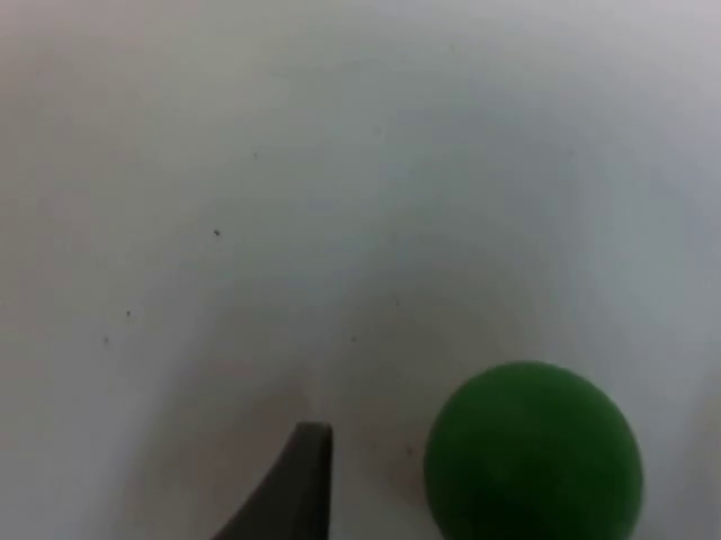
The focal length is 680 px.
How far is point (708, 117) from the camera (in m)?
0.19
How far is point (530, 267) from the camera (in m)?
0.17
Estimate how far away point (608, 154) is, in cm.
18.4
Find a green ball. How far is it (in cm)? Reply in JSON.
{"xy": [534, 458], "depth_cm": 12.5}
